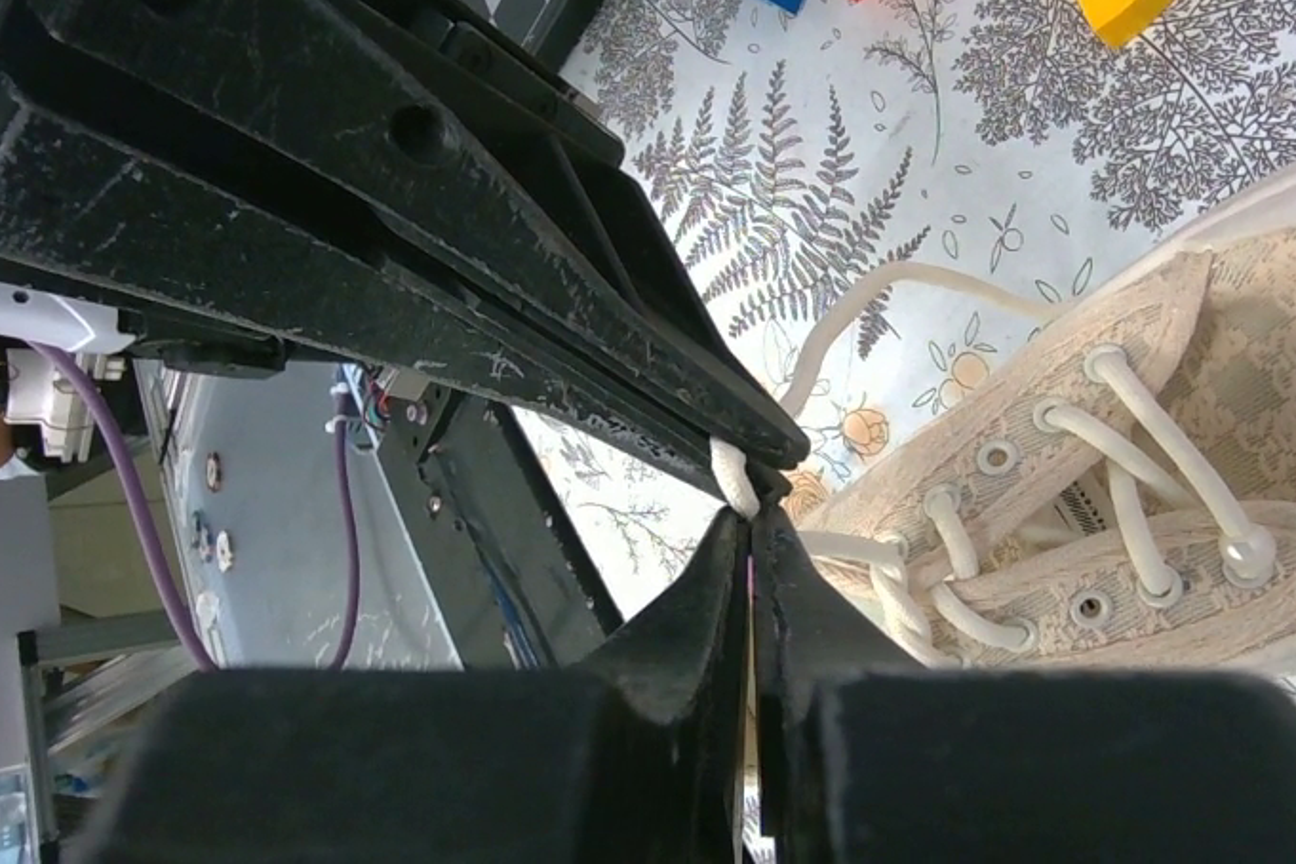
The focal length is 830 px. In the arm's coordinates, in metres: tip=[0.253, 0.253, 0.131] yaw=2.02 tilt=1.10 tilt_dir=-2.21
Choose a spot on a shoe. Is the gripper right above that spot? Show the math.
Shoe: pixel (1127, 472)
Going straight down, the gripper lands at: (911, 501)
Gap right in the image ≈ 0.043 m
Gap up in the image ≈ 0.007 m
Image right, in the arm's axes = (cos(yaw), sin(yaw)) = (cos(2.02), sin(2.02)) = (-0.434, 0.901)
Image up, in the arm's axes = (-sin(yaw), cos(yaw)) = (-0.901, -0.434)
Move = gap right × image right + gap up × image up = 0.043 × (-0.434, 0.901) + 0.007 × (-0.901, -0.434) = (-0.025, 0.036) m
Target = tip + move = (0.253, 0.253) + (-0.025, 0.036) = (0.228, 0.289) m
Length of the move = √((-0.025)² + 0.036²) = 0.044 m
Lined up (within 0.02 m)? 0.044 ≥ 0.02, so no
